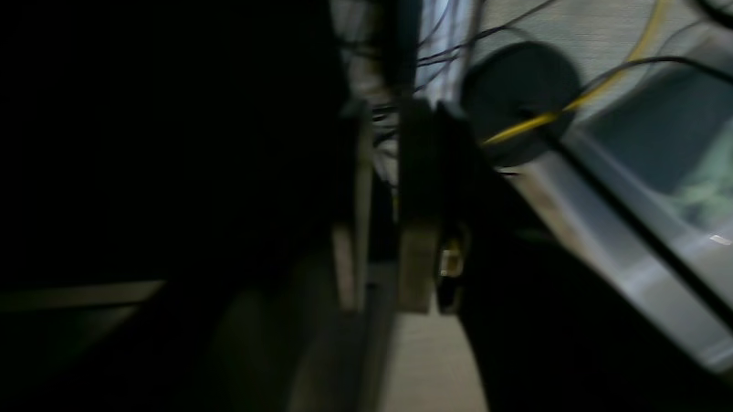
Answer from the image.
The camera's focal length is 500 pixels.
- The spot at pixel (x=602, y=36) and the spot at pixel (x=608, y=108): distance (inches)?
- about 5.6 in
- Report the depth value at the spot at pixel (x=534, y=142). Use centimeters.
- about 79.0 cm
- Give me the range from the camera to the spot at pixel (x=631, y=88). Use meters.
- about 0.782 m
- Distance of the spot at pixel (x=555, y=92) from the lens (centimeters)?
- about 73.4 cm
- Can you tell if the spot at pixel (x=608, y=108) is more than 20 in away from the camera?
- yes
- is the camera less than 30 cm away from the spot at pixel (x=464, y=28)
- no
